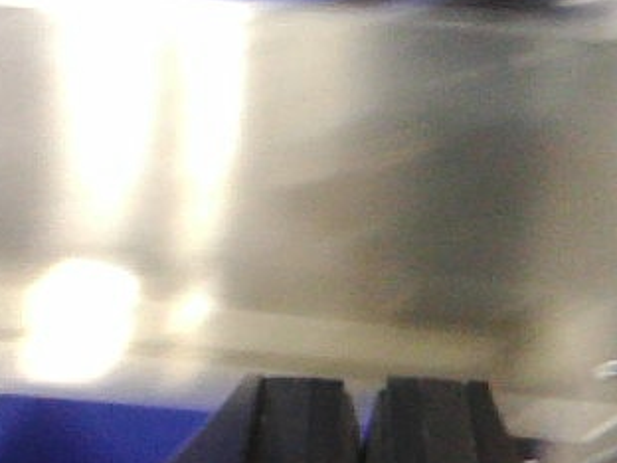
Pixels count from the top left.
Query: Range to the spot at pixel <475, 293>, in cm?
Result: 25.3
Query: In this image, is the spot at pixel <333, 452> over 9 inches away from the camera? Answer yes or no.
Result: No
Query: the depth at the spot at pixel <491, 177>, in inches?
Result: 9.4
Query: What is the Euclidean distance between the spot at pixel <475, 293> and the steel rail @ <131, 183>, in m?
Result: 0.092
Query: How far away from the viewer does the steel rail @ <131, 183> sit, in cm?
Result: 24.5
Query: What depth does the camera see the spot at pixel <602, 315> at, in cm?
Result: 27.6
